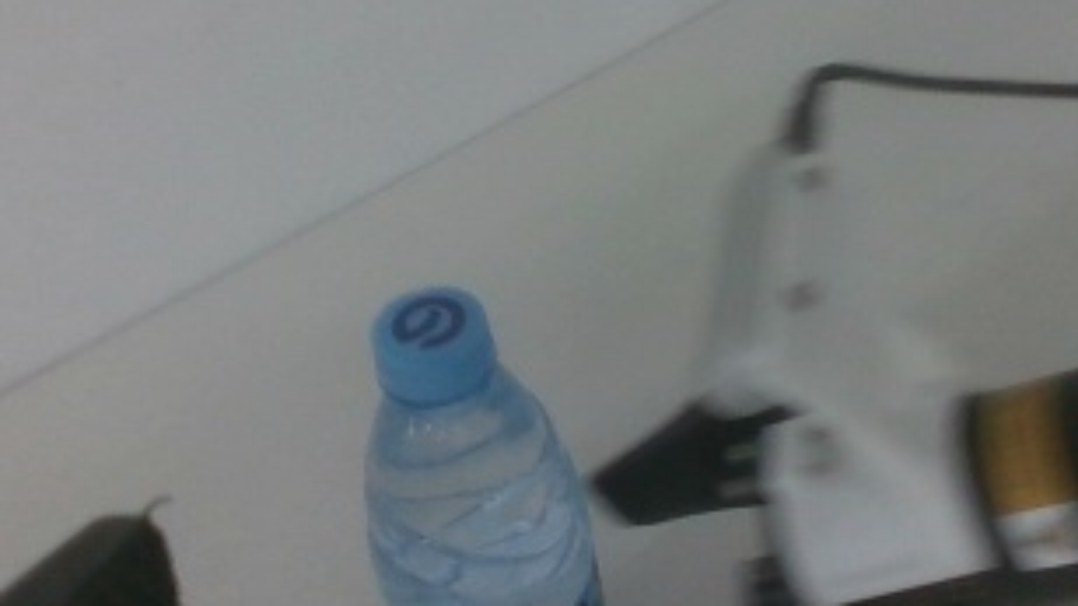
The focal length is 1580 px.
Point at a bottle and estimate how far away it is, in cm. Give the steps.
Position in the image: (481, 541)
Edges: (369, 531), (588, 500)
Span in the image = √((588 − 369)² + (531 − 500)²) = 221 px
Actual span ≈ 6.5 cm
Depth = focal length × actual span / span in the image = 1580 × 6.5 / 221 = 46.5 cm
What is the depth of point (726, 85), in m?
0.778
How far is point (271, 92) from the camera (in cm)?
67.4
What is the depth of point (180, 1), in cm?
62.4
